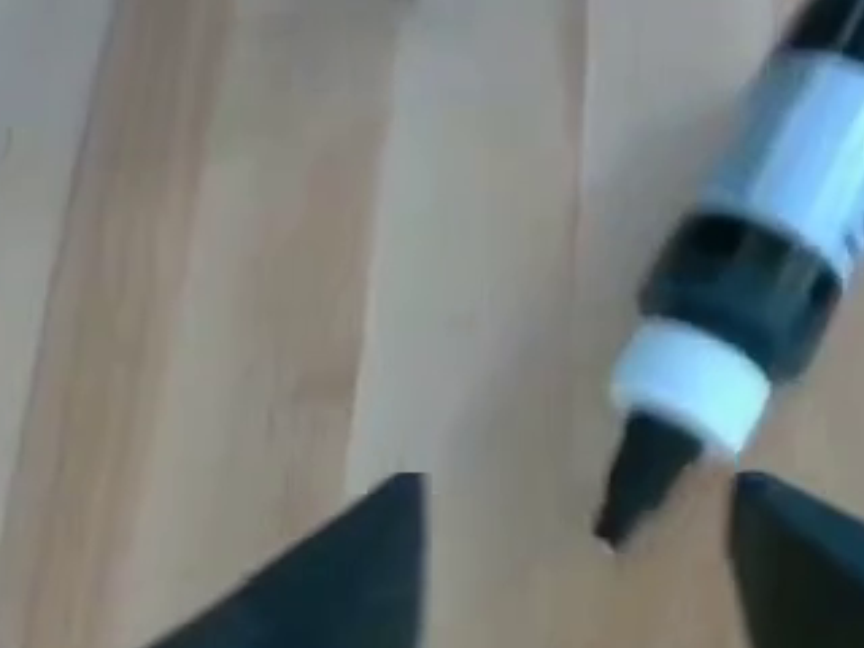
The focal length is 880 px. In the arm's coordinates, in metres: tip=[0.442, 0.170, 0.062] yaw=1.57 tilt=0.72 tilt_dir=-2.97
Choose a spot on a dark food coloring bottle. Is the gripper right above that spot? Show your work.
Dark food coloring bottle: pixel (762, 257)
Spot straight below the gripper: (621, 588)
Error right in the picture ≈ 0.028 m
Error up in the picture ≈ 0.053 m
Picture right, in the arm's axes = (cos(yaw), sin(yaw)) = (cos(1.57), sin(1.57)) = (0.001, 1.000)
Picture up, in the arm's axes = (-sin(yaw), cos(yaw)) = (-1.000, 0.001)
Move = error right · picture right + error up · picture up = 0.028 · (0.001, 1.000) + 0.053 · (-1.000, 0.001) = (-0.053, 0.028) m
Goal = tip + move = (0.442, 0.170) + (-0.053, 0.028) = (0.389, 0.198) m
Distance to move = √((-0.053)² + 0.028²) = 0.060 m
Lined up (within 0.02 m)? 0.060 ≥ 0.02, so no
